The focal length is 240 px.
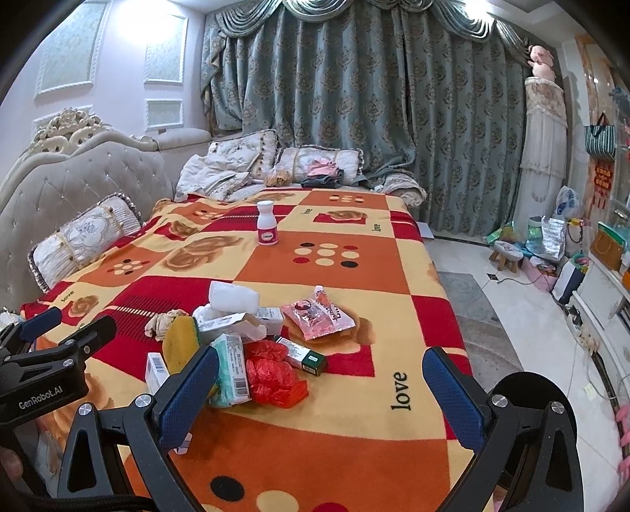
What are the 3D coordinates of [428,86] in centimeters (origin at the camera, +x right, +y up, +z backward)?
(90.8, 157.2, -134.0)

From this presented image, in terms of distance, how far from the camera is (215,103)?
5.557 feet

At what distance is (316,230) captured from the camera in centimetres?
66.3

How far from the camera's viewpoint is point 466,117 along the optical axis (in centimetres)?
141.0

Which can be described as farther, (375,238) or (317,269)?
(375,238)

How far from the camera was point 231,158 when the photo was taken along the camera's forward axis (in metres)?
1.675

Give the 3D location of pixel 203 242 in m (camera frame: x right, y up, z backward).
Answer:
(-0.307, 0.104, -0.604)

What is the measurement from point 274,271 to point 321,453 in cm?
35.1

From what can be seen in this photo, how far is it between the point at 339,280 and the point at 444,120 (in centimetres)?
197.6

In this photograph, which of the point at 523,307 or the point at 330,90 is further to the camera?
the point at 330,90

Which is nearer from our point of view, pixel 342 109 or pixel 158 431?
pixel 158 431

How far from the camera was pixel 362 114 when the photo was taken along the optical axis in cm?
153.4

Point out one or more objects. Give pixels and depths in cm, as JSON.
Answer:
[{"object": "small stool", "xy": [508, 252], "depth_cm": 136.8}, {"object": "pink wrapper", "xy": [319, 315], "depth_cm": 34.5}, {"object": "teal tissue pack", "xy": [232, 366], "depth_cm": 22.4}, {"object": "green-ended box", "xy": [303, 355], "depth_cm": 28.2}, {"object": "white foam block", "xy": [232, 295], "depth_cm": 26.6}, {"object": "red plastic bag", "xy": [276, 374], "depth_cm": 23.4}]

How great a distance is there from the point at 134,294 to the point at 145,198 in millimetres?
1102

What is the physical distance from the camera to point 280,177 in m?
1.486

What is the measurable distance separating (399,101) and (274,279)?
1880mm

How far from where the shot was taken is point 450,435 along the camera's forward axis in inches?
7.76

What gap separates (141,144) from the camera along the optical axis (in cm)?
111.7
